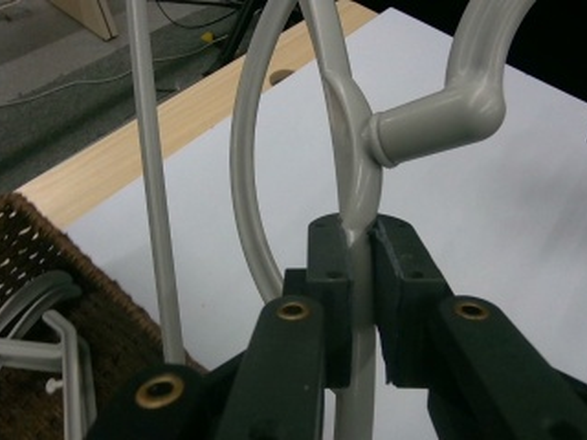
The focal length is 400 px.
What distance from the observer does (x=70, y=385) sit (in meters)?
0.294

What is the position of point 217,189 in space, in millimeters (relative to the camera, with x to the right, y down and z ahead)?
(-80, -32, 432)

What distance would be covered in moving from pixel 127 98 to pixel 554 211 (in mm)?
1418

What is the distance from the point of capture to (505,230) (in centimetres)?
41.8

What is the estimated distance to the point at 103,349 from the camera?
33.7 centimetres

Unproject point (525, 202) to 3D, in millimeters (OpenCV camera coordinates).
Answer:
(268, -20, 439)

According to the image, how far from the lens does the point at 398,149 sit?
88mm

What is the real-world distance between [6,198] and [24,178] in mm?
1162

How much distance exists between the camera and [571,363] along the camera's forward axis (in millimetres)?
340

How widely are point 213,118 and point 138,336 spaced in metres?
0.290

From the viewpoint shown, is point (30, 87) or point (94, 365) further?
point (30, 87)

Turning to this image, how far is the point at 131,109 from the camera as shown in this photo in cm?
142.8

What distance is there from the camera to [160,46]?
1.596m

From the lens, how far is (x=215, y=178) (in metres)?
0.441

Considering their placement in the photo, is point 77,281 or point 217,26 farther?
point 217,26

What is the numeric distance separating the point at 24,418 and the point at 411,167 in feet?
1.403

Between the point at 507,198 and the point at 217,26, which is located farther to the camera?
the point at 217,26

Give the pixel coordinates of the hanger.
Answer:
(353, 165)
